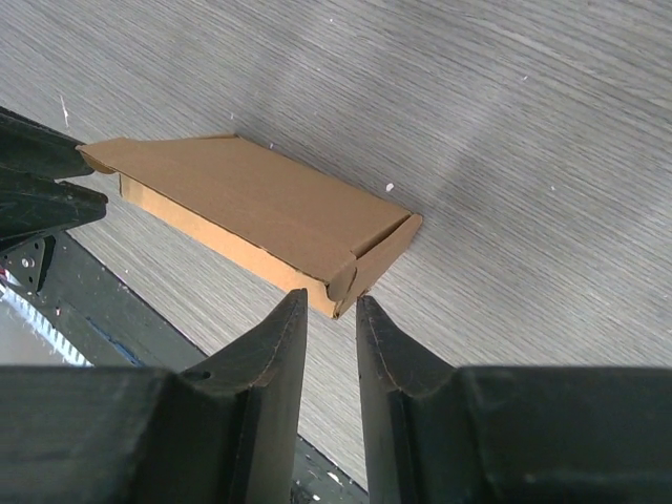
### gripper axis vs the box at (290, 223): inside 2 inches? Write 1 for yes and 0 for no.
1

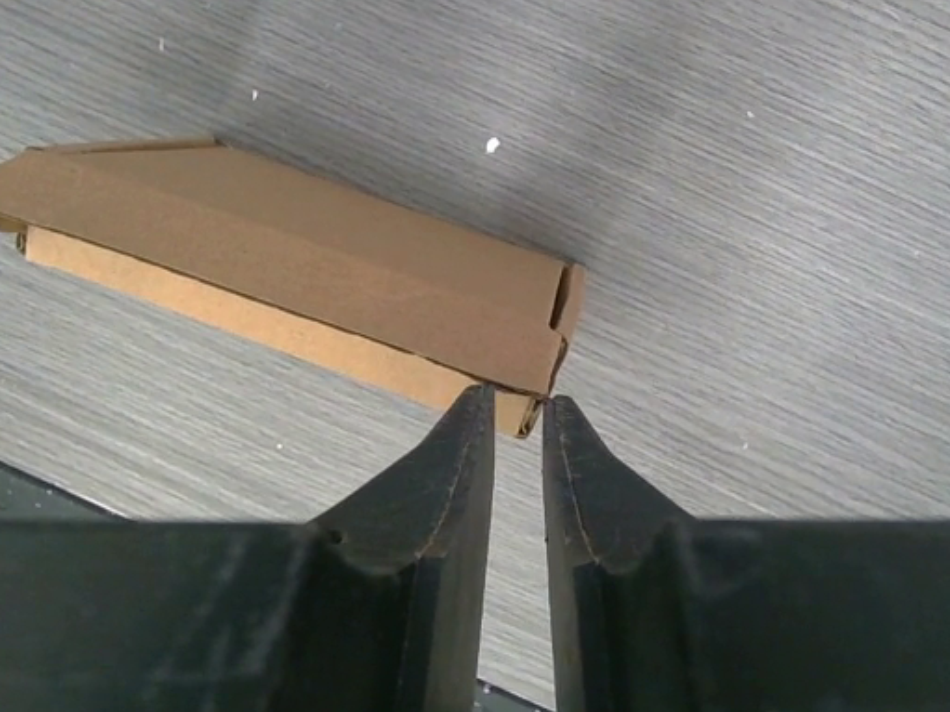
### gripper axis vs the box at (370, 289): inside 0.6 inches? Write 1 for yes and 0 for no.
0

